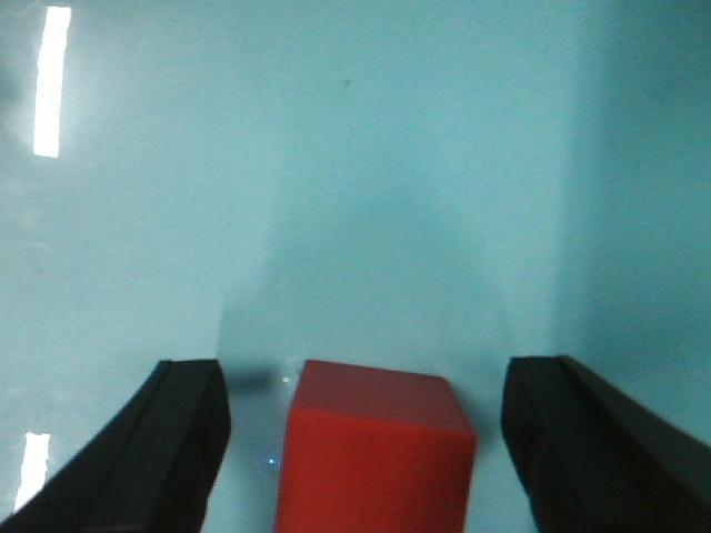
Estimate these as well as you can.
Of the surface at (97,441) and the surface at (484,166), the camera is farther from the surface at (484,166).
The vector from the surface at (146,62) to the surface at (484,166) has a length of 0.09 m.
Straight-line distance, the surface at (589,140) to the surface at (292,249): 0.08 m.
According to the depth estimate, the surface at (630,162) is 0.14 m from the camera.
